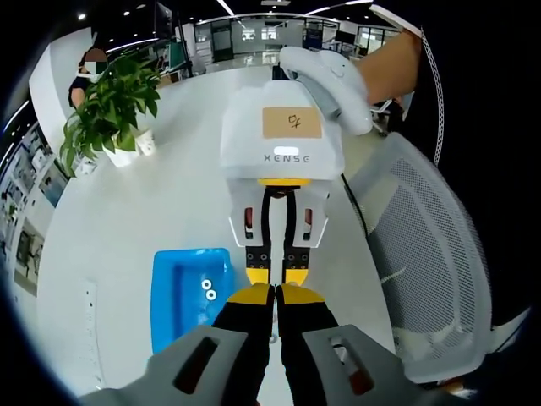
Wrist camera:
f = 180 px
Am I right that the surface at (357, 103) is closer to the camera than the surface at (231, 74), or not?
Yep.
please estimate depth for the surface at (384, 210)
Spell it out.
Thirty centimetres.
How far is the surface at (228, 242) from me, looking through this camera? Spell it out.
Twenty-nine centimetres.
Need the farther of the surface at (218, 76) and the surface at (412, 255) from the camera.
The surface at (218, 76).
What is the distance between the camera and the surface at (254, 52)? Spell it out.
Three hundred eighty centimetres.
